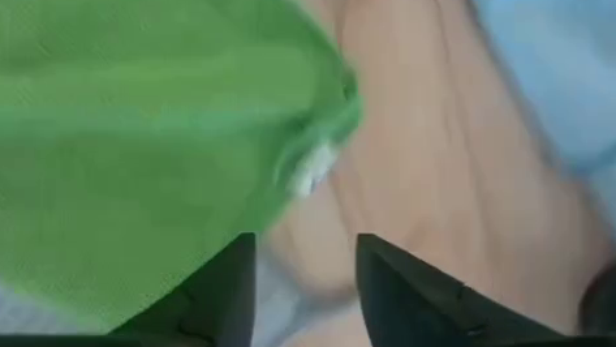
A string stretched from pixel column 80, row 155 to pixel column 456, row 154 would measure 16.5 centimeters.
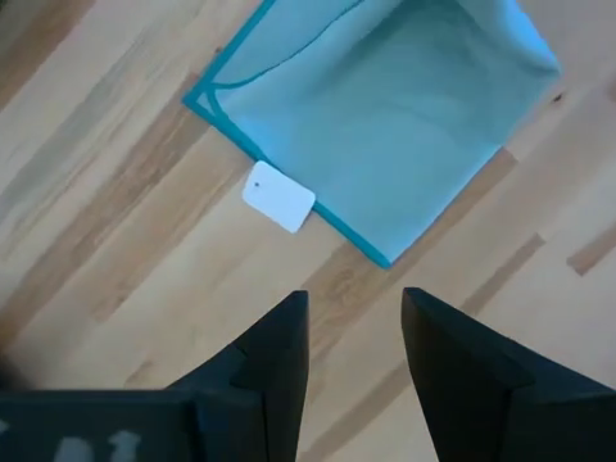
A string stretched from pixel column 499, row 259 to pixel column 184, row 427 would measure 29.3 centimeters.
